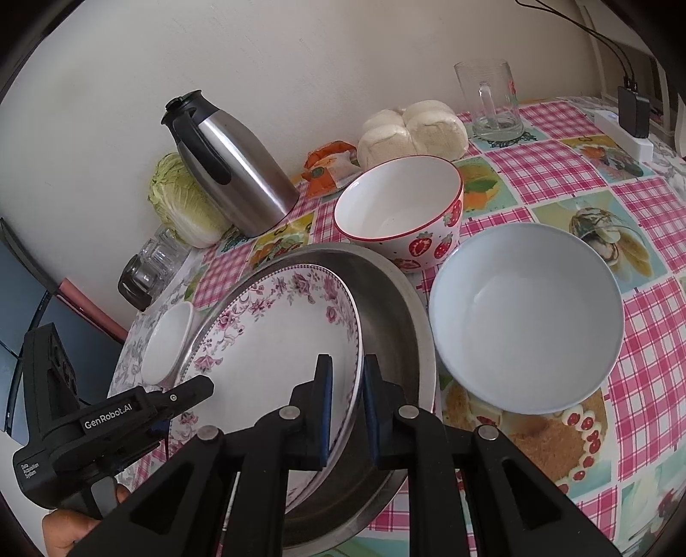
Of the steel basin located at (395, 312) and the point at (156, 190), the lower depth value goes to the steel basin located at (395, 312).
The range from the camera to the steel thermos located at (227, 167) is 297 mm.
The camera depth at the pink-flowered plate located at (274, 347) is 192 mm.
In this image, the depth of the pale blue bowl located at (525, 317) is roughly 132 mm.
Given the point at (233, 160) and the strawberry bowl located at (401, 210), the farther one from the lens is the point at (233, 160).
The distance from the camera to the point at (387, 321) is 147 mm.
Measured in 3D, the distance from the steel thermos located at (227, 167) to the strawberry bowl located at (401, 210) is 232 mm.
The camera is separated from the point at (308, 452) by 66 mm.
